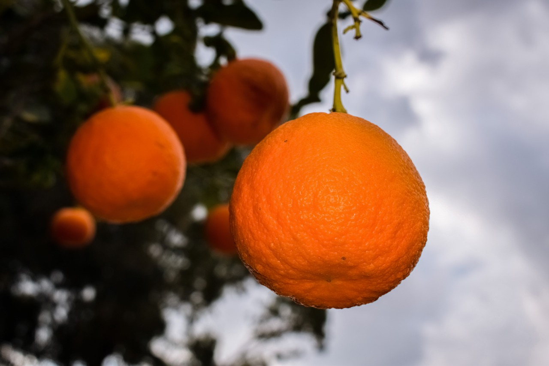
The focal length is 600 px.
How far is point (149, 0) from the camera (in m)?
0.473
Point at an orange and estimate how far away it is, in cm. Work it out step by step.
Position in the image: (330, 211)
Endpoints: (241, 170), (420, 252)
Size in the image = sqrt((420 - 241)**2 + (252 - 170)**2) = 197 px
Physical size ~ 8.4 cm
Distance = focal length * physical size / size in the image = 600 * 8.4 / 197 = 25.6 cm
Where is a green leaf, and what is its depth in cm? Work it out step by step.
Position in the image: (319, 67)
Endpoints: (296, 115), (331, 24)
Size in the image = sqrt((331 - 296)**2 + (115 - 24)**2) = 97 px
Physical size ~ 5.9 cm
Distance = focal length * physical size / size in the image = 600 * 5.9 / 97 = 36.5 cm
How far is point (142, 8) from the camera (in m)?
0.472
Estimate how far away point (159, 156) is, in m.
0.360
